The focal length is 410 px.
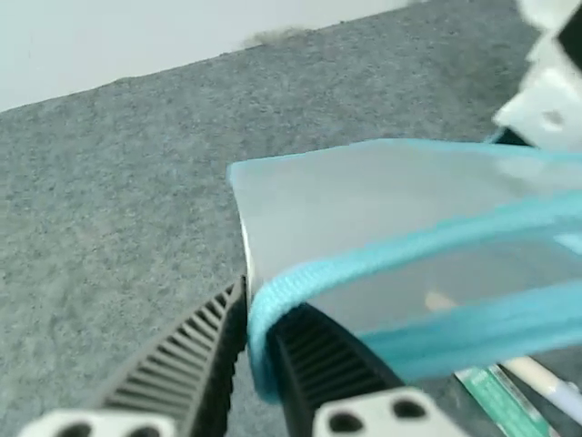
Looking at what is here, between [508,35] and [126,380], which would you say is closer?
[126,380]

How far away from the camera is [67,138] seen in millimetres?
346

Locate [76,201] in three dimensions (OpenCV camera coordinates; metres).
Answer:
(-0.159, -0.015, 0.308)

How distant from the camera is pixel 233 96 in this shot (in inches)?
13.50

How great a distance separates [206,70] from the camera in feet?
1.200

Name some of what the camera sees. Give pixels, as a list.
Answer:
- pouch [382, 209]

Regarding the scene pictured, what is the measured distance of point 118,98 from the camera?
36.5 centimetres

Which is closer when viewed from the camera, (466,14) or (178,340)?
(178,340)

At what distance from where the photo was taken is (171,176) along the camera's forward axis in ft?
1.009

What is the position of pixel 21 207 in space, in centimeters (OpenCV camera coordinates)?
(-20.4, -1.1, 31.2)

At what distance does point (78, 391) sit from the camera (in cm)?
23.5

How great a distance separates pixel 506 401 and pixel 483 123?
0.580ft

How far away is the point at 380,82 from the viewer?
32.2 centimetres

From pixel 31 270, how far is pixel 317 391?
0.889ft

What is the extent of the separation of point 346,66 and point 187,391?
30.9 centimetres

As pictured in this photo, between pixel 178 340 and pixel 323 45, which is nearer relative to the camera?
pixel 178 340

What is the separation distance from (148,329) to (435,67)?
0.277m

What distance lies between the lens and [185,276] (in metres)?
0.262
